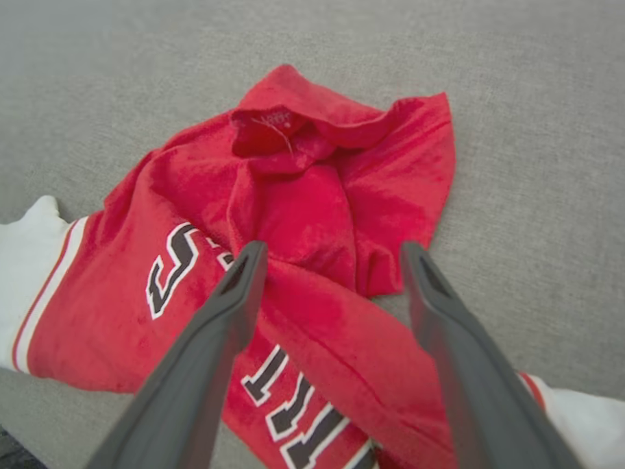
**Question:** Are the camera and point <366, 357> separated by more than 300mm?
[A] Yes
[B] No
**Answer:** [B]

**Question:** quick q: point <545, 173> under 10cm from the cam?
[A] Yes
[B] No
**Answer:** [B]

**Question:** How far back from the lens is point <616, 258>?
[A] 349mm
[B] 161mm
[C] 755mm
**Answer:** [B]

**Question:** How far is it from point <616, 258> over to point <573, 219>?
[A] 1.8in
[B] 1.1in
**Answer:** [B]

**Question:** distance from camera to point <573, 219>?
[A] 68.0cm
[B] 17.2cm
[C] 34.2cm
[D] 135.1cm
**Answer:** [B]

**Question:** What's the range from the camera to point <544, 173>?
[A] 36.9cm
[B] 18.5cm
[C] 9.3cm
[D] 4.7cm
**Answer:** [B]

